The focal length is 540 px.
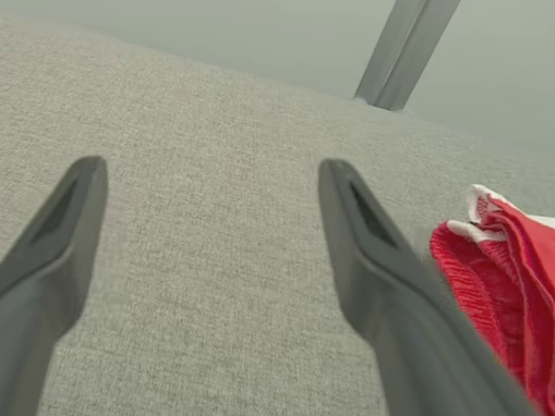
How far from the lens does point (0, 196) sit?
0.24 metres

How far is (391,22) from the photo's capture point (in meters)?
0.71

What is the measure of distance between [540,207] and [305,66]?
1.414 ft

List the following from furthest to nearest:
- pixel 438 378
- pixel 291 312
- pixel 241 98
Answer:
pixel 241 98
pixel 291 312
pixel 438 378

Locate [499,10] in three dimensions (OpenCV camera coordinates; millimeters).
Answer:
(285, -255, 696)

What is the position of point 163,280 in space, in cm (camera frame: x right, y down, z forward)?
(-5.0, 3.2, 23.6)

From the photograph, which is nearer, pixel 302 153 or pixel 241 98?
pixel 302 153

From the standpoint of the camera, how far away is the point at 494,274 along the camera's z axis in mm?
261

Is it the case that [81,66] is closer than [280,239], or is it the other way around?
[280,239]

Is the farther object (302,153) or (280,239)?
(302,153)

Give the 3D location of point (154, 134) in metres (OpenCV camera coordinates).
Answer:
(-0.075, -0.045, 0.317)

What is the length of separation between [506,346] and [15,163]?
244mm

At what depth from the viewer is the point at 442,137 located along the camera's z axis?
0.45 m

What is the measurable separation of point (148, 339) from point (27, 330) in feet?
0.50

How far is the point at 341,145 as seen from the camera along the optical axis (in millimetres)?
374

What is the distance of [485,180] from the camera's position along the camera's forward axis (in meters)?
0.40

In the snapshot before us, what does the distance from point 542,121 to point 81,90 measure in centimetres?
68.4

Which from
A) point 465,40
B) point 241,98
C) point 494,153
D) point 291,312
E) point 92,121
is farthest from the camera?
point 465,40

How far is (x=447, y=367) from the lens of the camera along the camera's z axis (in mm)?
70

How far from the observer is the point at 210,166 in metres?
0.31

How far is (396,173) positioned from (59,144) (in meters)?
0.22

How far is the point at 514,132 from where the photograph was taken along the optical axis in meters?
0.81

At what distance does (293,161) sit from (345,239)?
0.822 feet
